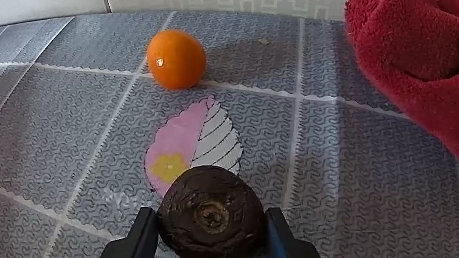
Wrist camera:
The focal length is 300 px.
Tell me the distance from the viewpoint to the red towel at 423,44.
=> 10.9 cm from the camera.
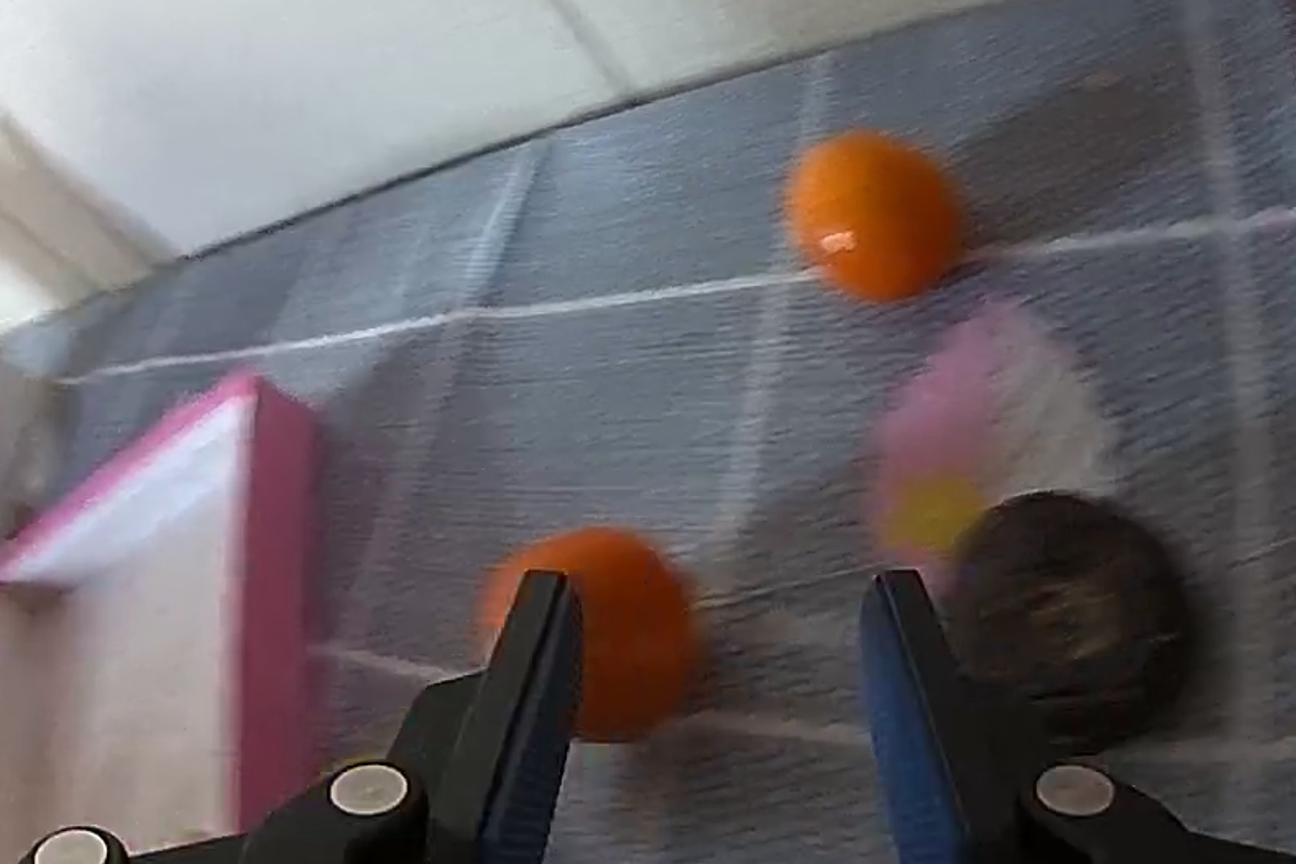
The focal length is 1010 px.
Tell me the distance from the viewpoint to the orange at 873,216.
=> 20.0 cm from the camera.
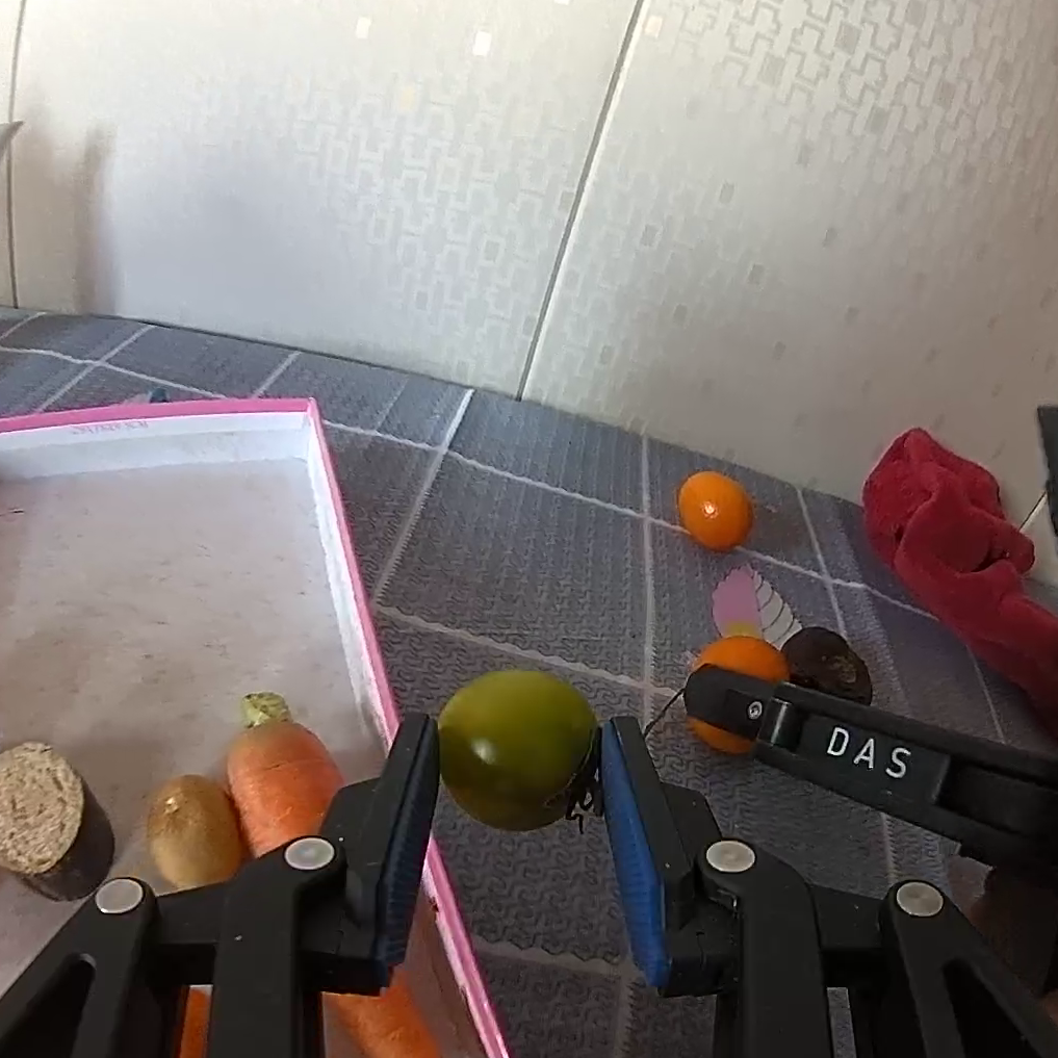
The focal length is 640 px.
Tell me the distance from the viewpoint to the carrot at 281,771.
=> 14.0 cm from the camera.
